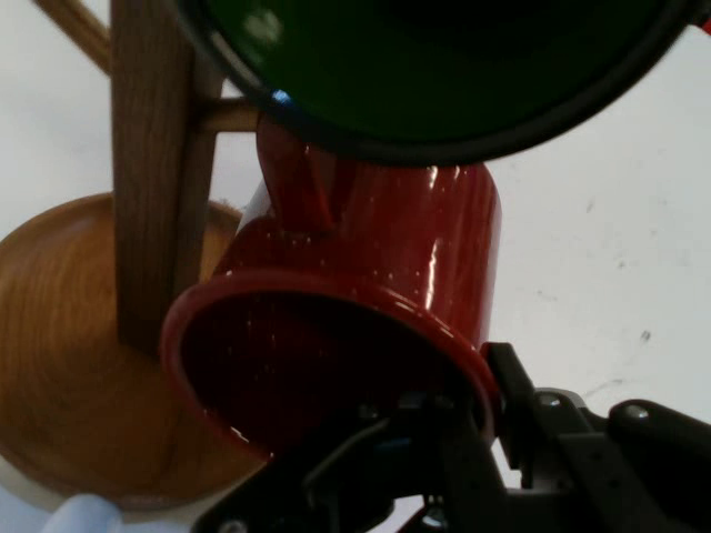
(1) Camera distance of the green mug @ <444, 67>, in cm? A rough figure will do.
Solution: Roughly 12 centimeters.
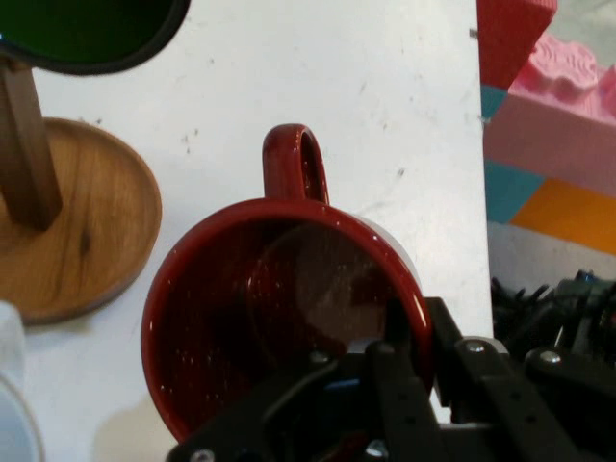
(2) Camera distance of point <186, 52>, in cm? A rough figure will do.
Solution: Roughly 48 centimeters.
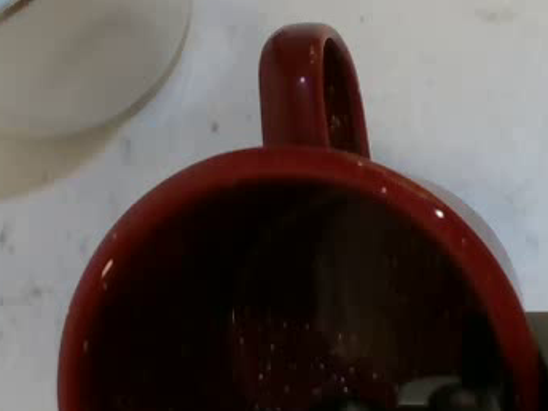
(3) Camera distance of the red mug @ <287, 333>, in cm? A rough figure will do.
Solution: Roughly 23 centimeters.
